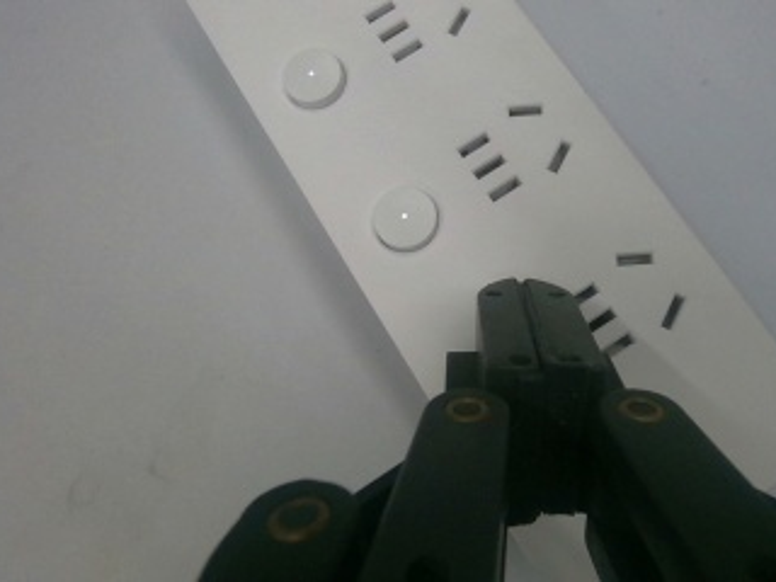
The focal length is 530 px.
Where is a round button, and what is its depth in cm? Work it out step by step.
Location: (314, 71)
Endpoints: (284, 78), (345, 78)
Apparent size = 345 - 284 = 61 px
Real size ≈ 1.4 cm
Depth = focal length * real size / apparent size = 530 * 1.4 / 61 = 12.2 cm
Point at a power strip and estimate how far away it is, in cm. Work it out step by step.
Location: (471, 178)
Endpoints: (382, 317), (618, 138)
Apparent size = sqrt((618 - 382)^2 + (317 - 138)^2) = 296 px
Real size ≈ 6.4 cm
Depth = focal length * real size / apparent size = 530 * 6.4 / 296 = 11.5 cm
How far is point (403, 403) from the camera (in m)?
0.139
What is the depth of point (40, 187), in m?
0.157
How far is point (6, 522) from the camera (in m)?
0.140
